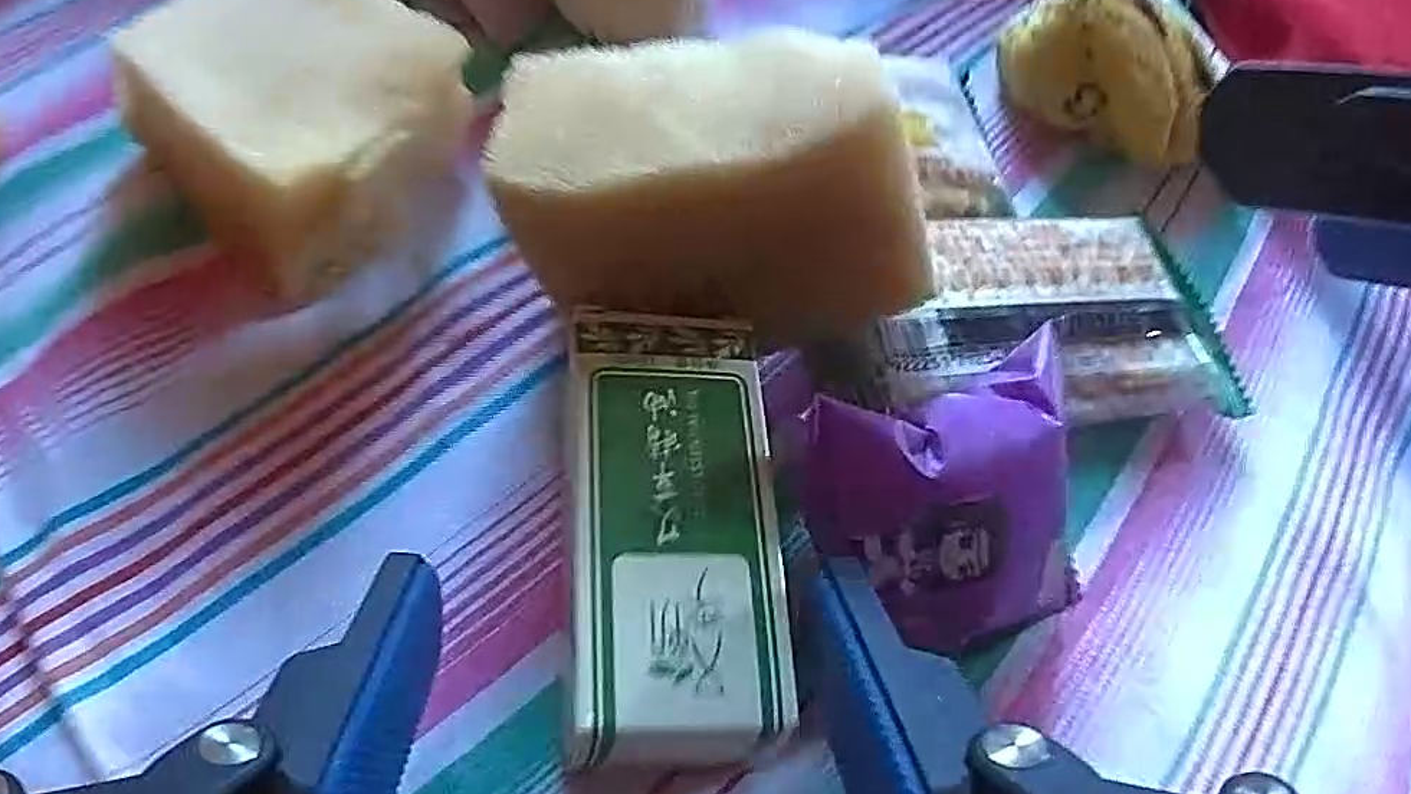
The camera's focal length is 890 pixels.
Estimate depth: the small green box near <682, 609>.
The camera is 12.0 centimetres from the small green box near <682, 609>.

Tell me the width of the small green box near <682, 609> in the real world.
It measures about 3.0 centimetres.

